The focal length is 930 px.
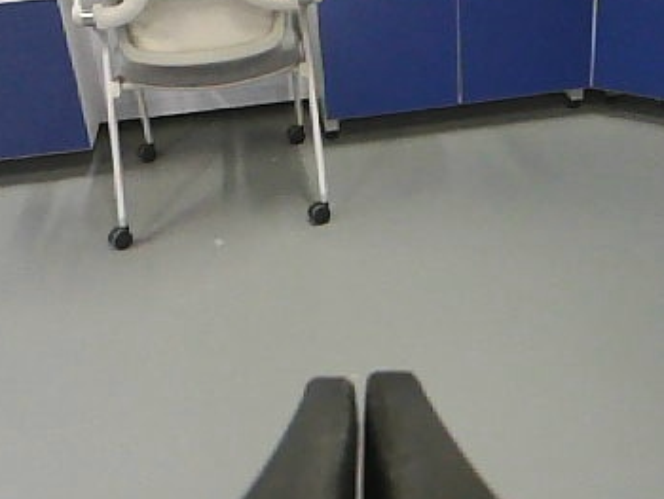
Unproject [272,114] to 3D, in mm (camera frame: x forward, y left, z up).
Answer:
(2871, 186, 418)

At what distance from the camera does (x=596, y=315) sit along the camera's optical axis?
1796mm

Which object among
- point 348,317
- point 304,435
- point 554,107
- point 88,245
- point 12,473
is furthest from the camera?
point 554,107

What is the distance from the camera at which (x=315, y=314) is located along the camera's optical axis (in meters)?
1.891

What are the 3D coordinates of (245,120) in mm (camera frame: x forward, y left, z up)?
(2840, 265, 396)

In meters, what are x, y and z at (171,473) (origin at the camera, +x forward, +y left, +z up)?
(1.534, 0.258, -0.360)

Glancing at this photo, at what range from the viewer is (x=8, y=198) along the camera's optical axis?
2498 millimetres

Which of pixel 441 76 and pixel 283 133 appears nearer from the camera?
pixel 441 76

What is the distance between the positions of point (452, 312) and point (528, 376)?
24.2cm

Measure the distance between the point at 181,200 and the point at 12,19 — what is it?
2.002 ft

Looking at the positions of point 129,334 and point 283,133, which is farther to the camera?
point 283,133

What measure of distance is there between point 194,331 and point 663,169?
1.234 meters

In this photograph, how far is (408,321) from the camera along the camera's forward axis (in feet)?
6.019

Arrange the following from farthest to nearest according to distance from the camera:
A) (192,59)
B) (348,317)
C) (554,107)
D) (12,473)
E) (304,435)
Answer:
(554,107) > (192,59) > (348,317) > (12,473) > (304,435)

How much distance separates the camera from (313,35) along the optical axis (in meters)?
2.512

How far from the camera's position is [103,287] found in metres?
2.058

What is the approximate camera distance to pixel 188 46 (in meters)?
2.033

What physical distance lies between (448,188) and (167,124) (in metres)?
0.996

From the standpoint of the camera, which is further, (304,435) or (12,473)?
(12,473)

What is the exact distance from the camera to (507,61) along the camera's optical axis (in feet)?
8.402

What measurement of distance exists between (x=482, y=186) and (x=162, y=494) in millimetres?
1166

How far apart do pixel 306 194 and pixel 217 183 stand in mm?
264

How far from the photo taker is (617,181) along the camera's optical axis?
227.3 centimetres
